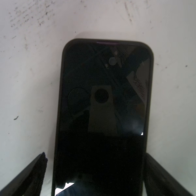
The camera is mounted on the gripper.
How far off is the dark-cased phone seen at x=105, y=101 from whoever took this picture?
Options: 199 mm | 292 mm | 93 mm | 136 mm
93 mm

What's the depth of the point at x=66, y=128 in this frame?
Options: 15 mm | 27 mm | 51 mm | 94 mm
94 mm

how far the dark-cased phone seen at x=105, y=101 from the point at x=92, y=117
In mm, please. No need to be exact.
17 mm.

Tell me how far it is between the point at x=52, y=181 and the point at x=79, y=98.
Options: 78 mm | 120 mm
78 mm

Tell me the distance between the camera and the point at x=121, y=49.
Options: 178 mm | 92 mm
92 mm

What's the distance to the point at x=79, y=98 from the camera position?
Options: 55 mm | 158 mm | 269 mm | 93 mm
93 mm

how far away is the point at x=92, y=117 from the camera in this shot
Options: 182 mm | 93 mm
93 mm

